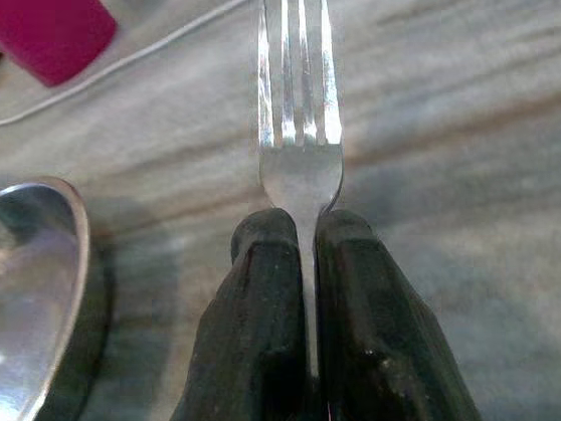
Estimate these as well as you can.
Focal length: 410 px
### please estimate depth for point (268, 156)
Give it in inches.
The camera is 5.2 in from point (268, 156).

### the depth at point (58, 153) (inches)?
Point (58, 153) sits about 10.3 in away.

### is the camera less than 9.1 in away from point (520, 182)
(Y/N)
Y

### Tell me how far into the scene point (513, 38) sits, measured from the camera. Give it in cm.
13.2 cm from the camera.

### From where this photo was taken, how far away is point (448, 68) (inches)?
Roughly 5.5 in.

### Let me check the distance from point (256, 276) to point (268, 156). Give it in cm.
Just about 7.0 cm.

